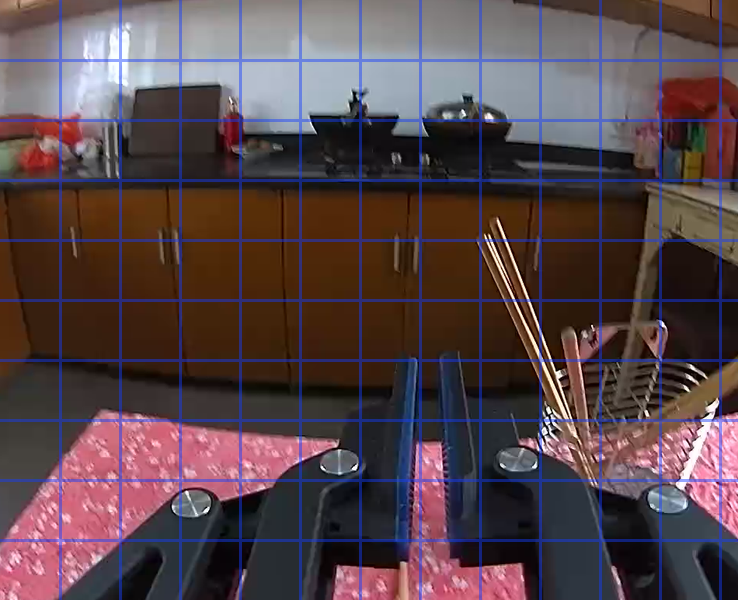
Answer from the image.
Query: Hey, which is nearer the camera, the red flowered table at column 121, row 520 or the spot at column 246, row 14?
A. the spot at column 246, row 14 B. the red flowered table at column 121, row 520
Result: B. the red flowered table at column 121, row 520
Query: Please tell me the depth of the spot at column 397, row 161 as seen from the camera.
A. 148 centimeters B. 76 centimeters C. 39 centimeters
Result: A. 148 centimeters
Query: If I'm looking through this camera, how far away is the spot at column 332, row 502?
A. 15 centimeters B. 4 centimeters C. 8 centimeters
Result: C. 8 centimeters
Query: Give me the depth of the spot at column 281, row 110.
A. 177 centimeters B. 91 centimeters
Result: A. 177 centimeters
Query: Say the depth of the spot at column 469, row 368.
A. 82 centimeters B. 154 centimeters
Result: B. 154 centimeters
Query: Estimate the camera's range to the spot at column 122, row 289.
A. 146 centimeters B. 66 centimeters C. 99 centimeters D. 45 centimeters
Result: A. 146 centimeters
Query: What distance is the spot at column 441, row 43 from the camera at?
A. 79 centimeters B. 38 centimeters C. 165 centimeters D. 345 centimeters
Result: C. 165 centimeters
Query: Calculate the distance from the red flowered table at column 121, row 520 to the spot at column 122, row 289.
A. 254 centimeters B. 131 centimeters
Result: B. 131 centimeters
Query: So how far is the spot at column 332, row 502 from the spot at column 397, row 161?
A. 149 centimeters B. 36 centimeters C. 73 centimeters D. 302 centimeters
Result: A. 149 centimeters
